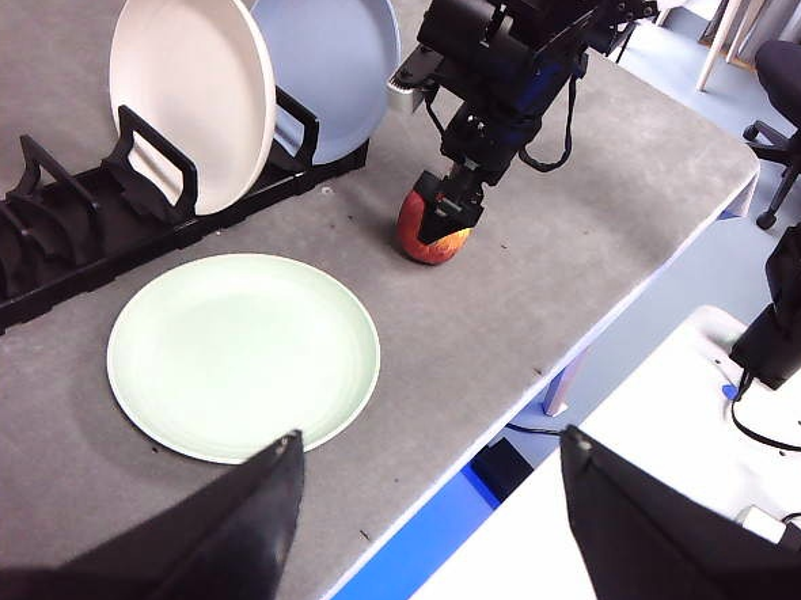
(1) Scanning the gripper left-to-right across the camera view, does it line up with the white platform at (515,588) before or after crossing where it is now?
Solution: After.
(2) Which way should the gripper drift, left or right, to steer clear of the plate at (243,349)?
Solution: Right.
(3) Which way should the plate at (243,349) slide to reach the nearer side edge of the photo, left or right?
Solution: Left.
